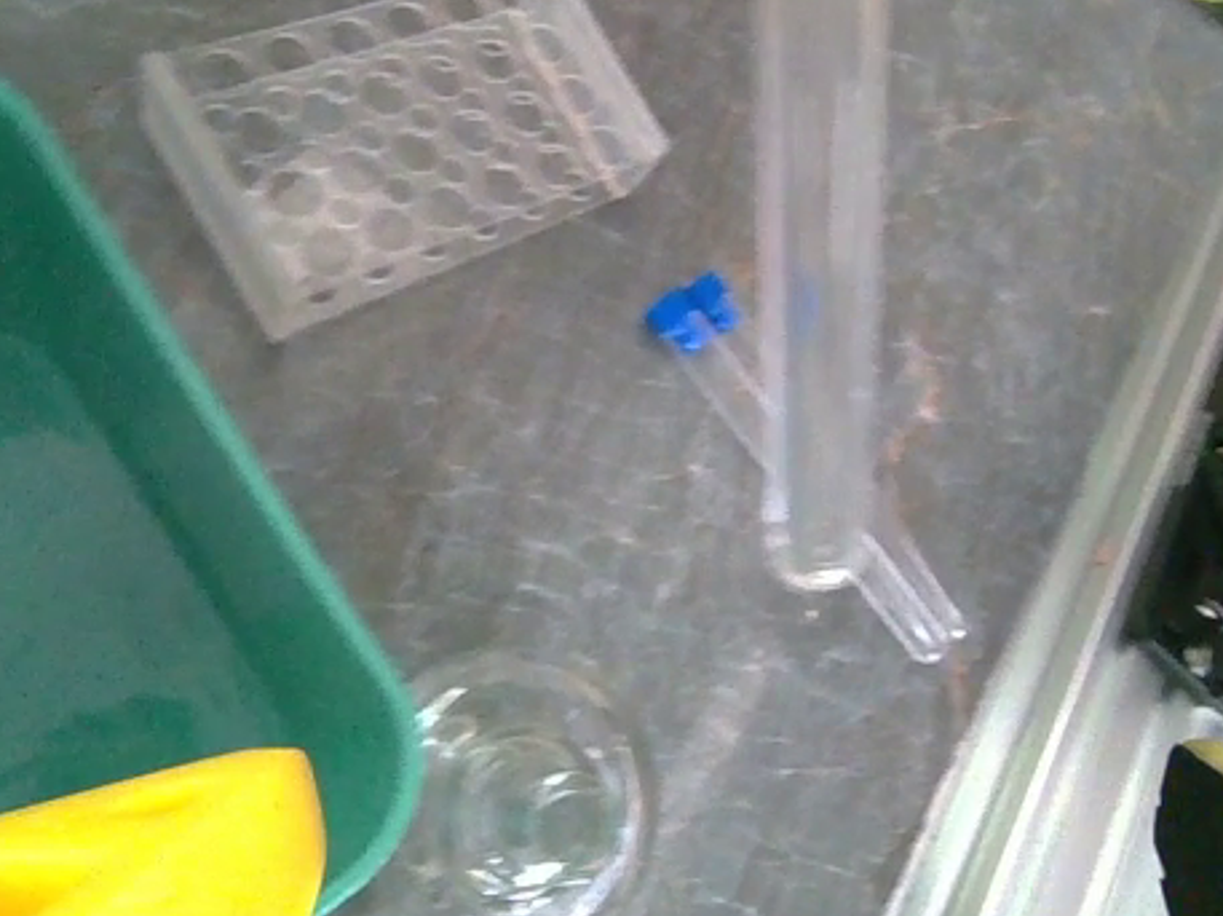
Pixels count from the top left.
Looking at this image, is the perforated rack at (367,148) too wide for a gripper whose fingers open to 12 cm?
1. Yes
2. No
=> 2
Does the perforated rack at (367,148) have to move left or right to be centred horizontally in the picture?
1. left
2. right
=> 2
